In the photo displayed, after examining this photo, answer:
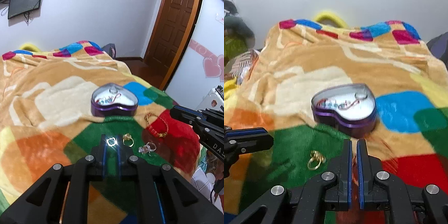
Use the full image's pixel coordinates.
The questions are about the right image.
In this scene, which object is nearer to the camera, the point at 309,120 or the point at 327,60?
the point at 309,120

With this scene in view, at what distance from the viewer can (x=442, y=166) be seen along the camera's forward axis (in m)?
0.16

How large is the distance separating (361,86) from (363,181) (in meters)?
0.21

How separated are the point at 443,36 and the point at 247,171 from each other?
1.55 m

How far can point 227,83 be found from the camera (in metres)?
0.63

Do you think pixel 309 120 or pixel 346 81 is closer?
pixel 309 120

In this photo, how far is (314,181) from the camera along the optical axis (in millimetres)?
76

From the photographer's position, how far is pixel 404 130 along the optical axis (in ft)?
0.69

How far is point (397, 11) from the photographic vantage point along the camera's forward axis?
3.730 ft

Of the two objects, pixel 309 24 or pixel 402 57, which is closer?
pixel 402 57

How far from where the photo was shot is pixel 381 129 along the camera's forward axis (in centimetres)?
22.3

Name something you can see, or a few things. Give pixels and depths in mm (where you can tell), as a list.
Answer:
- open purple heart-shaped tin (353, 128): 207 mm
- gold ring (316, 161)

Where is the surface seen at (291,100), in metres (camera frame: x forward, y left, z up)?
(0.316, 0.092, 0.022)

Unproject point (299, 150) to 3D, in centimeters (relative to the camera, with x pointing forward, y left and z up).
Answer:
(21.8, 5.2, -5.4)

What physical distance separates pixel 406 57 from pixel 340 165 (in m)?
0.47

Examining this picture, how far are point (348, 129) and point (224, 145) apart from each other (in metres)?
0.15

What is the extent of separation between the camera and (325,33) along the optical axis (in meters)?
0.68

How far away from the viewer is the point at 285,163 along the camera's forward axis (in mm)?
202
